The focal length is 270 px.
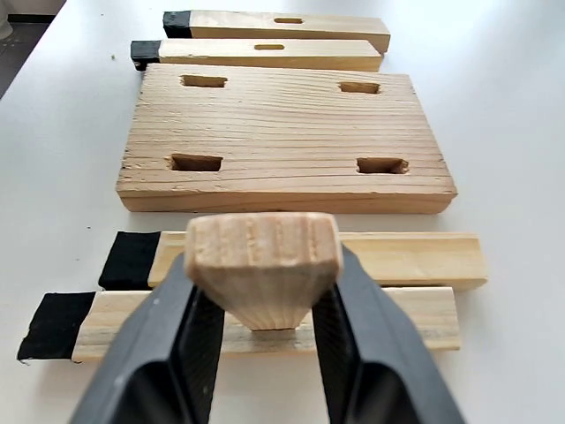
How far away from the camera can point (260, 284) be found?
67 millimetres

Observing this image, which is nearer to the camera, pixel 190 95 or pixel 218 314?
pixel 218 314

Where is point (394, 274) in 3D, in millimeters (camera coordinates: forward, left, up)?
(151, -66, -27)

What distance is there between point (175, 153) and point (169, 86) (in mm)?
68

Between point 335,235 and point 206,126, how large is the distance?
163mm

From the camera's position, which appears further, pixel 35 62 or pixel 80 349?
pixel 35 62

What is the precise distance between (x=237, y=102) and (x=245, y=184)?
7.6cm

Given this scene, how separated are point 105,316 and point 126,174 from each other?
87 millimetres

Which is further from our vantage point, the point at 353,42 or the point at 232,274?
the point at 353,42

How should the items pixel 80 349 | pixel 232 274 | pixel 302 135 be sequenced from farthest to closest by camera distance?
pixel 302 135
pixel 80 349
pixel 232 274

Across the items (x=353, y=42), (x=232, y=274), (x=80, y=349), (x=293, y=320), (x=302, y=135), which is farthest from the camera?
(x=353, y=42)

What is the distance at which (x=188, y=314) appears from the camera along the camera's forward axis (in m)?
0.06

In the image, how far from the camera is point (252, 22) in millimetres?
260

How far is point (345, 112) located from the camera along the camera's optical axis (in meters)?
0.20

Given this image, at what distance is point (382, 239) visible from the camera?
161 millimetres

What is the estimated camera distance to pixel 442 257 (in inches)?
6.16

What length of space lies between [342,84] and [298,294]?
208 mm

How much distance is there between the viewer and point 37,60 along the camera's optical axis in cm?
25.6

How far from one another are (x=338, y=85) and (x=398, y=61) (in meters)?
0.11

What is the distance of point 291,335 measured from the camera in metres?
0.12

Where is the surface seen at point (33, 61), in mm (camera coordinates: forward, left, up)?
(256, 238, 162)

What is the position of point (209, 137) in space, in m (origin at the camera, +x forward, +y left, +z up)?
(0.188, 0.047, 0.063)

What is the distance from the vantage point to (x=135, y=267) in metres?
0.15
